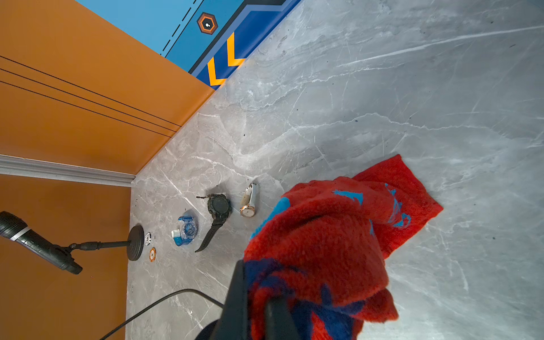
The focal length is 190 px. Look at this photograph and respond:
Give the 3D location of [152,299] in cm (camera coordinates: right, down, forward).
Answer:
(-34.2, 37.4, 57.4)

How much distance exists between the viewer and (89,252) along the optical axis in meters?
0.679

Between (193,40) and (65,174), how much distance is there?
2.311ft

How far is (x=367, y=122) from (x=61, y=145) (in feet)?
2.967

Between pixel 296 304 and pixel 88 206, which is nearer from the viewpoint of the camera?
pixel 296 304

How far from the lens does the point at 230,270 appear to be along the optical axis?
0.409 meters

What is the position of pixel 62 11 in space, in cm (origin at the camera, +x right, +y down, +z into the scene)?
(-39.2, -27.7, 36.5)

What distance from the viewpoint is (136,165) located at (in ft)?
2.739

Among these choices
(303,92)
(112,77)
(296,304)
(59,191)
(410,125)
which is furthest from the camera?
(59,191)

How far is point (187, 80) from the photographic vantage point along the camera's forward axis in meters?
0.556

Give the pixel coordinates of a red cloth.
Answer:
(338, 235)

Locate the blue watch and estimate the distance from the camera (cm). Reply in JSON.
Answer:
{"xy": [185, 229], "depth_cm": 48.3}

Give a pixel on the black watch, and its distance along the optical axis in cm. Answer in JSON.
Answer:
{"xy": [217, 207], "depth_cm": 41.1}

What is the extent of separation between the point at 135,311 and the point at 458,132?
911 mm

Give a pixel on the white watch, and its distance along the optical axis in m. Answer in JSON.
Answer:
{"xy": [248, 203], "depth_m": 0.394}

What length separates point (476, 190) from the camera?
210 millimetres

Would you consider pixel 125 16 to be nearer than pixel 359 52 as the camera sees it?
No

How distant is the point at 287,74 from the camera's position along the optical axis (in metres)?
0.413

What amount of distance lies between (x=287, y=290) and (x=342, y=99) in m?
0.317

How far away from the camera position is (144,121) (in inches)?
25.35

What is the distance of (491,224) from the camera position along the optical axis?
20.0 centimetres
